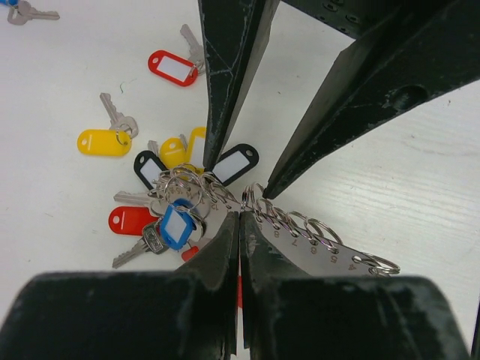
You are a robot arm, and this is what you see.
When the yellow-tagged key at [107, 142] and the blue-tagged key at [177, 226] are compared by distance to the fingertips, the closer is the blue-tagged key.
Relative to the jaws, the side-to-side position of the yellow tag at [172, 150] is five centimetres left.
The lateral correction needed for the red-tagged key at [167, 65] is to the left.
